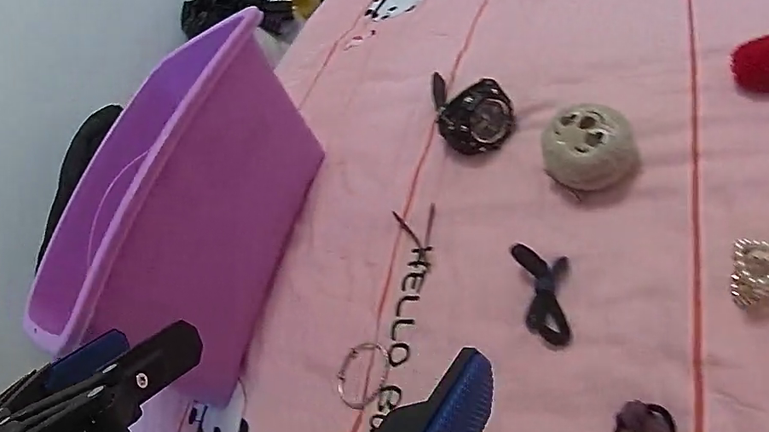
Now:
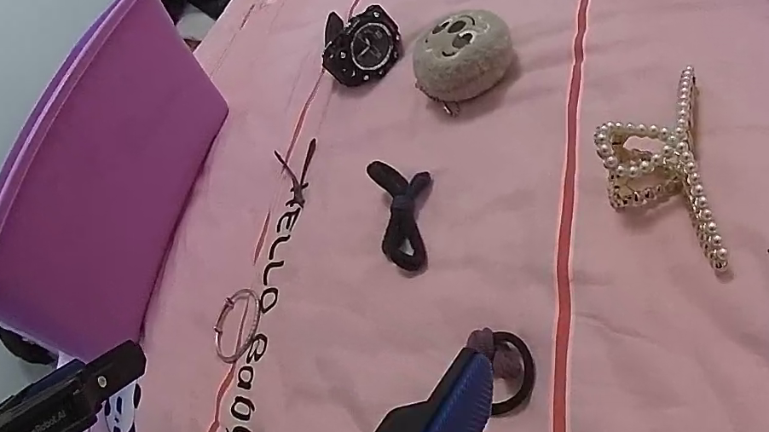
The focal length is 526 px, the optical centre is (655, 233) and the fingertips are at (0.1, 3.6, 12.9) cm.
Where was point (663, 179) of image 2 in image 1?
out of view
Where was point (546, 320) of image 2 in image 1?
[682, 394]
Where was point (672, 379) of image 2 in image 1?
out of view
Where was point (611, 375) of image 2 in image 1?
out of view
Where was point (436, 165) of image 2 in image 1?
[571, 250]
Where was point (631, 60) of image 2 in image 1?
[743, 170]
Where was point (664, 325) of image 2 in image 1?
out of view
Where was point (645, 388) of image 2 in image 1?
out of view
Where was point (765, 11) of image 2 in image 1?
out of view
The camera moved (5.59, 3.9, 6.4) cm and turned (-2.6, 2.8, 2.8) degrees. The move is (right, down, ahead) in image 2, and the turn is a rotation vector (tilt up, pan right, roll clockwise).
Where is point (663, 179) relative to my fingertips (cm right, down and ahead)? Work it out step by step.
In image 1: out of view, so can't triangulate
Depth by eye ≈ 25.1 cm
Right of the camera = (x − centre x) × depth ÷ focal length = (663 − 655) × 25.1 ÷ 526 = 0.4 cm
Down from the camera = (y − centre y) × depth ÷ focal length = (179 − 233) × 25.1 ÷ 526 = -2.6 cm
Offset = (right, down, depth) − fingertips = (0.4, -2.6, 25.1) − (0.1, 3.6, 12.9) = (0.3, -6.2, 12.2) cm
Between the fingers? no
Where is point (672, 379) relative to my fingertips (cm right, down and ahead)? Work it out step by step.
In image 1: out of view, so can't triangulate
Depth by eye ≈ 20.8 cm
Right of the camera = (x − centre x) × depth ÷ focal length = (672 − 655) × 20.8 ÷ 526 = 0.7 cm
Down from the camera = (y − centre y) × depth ÷ focal length = (379 − 233) × 20.8 ÷ 526 = 5.8 cm
Offset = (right, down, depth) − fingertips = (0.7, 5.8, 20.8) − (0.1, 3.6, 12.9) = (0.6, 2.2, 7.9) cm
Between the fingers? no
